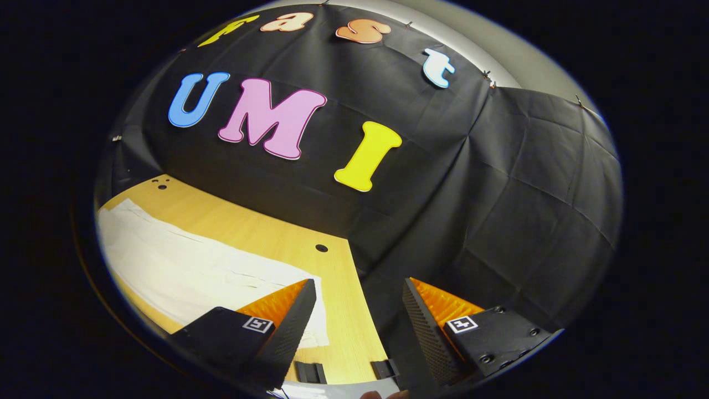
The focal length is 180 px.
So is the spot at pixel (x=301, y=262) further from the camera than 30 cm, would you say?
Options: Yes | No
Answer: Yes
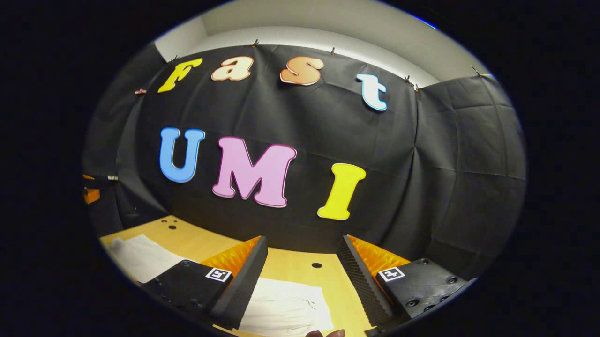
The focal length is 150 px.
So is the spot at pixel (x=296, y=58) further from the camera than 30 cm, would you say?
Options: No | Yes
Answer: Yes
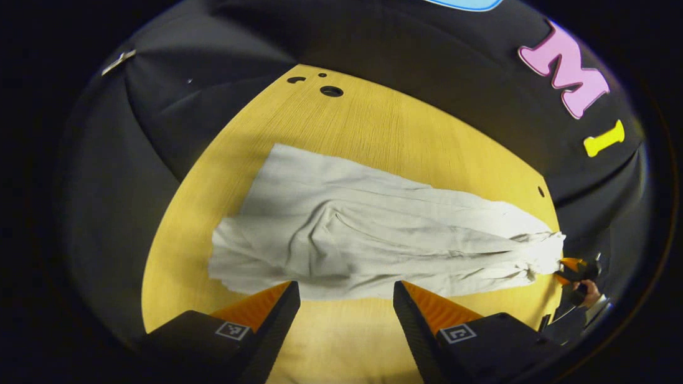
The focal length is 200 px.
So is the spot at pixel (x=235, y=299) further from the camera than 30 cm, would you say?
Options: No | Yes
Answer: No
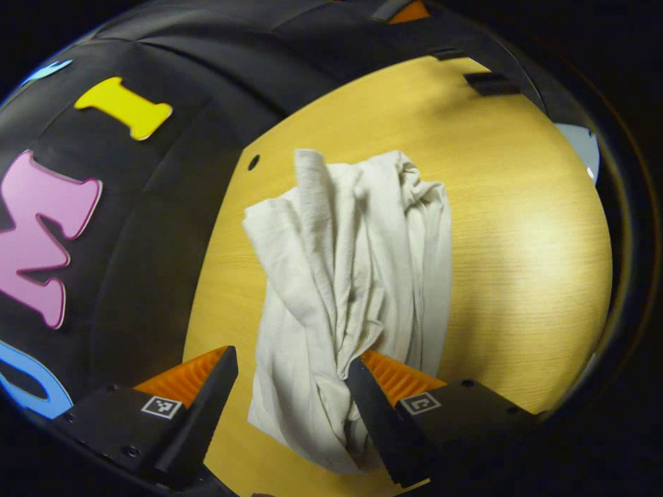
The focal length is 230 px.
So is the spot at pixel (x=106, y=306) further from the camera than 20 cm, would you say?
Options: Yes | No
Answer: Yes
